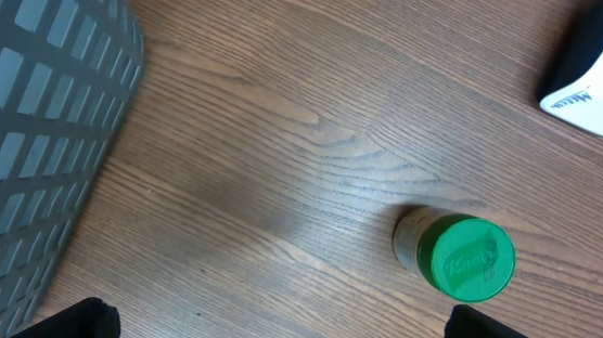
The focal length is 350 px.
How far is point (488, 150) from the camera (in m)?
0.34
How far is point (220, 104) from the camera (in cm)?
33.5
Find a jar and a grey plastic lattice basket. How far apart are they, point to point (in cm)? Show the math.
Jar: at (453, 247), depth ≈ 26.2 cm
Grey plastic lattice basket: at (36, 60), depth ≈ 16.6 cm
Difference across the image ≈ 26.7 cm
Depth difference = 26.2 - 16.6 = 9.6 cm
Total distance = √(difference across the image² + depth difference²) = √(26.7² + 9.6²) = 28.4 cm
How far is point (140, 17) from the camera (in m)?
0.33
